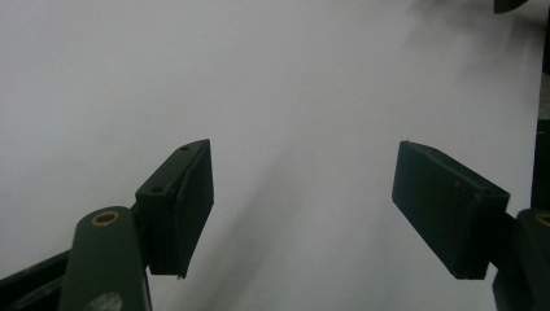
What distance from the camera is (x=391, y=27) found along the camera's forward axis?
0.253 m

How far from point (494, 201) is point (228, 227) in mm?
111

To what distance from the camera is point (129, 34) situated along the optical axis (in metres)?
0.198

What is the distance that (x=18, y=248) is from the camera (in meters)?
0.125

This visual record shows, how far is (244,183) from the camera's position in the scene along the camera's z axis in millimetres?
156

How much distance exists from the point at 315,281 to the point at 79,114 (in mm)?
160

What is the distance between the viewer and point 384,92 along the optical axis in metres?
0.210

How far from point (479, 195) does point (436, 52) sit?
0.223m

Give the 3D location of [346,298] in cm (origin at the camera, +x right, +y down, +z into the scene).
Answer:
(3.5, 6.9, 13.4)

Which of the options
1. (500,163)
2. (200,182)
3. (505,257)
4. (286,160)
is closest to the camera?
(505,257)

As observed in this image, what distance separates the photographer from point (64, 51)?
0.596 ft

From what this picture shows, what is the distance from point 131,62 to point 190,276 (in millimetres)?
142

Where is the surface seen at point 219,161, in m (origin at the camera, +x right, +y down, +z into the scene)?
(-0.031, 0.004, 0.161)

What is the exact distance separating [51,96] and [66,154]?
0.043 meters

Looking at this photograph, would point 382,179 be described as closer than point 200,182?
No

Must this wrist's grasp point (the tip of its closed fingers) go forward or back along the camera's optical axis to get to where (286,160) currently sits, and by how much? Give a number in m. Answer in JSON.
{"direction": "forward", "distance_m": 0.055}

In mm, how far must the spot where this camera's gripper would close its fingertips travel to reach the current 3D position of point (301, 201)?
48

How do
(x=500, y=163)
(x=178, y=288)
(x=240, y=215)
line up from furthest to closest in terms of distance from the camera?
(x=500, y=163) → (x=240, y=215) → (x=178, y=288)

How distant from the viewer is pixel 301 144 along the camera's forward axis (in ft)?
0.573

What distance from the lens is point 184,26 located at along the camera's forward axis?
210 mm

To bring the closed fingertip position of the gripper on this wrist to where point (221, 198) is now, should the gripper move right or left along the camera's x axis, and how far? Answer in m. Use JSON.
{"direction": "left", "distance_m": 0.039}

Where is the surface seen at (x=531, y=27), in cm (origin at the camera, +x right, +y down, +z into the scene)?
(26.1, -12.9, 28.4)

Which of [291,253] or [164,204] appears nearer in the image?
[164,204]

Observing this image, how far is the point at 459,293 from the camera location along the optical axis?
14.2 centimetres

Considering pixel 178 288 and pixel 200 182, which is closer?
pixel 200 182

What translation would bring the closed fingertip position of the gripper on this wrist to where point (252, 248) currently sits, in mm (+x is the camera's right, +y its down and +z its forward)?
(-21, 40, 27)

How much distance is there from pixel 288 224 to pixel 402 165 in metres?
0.071
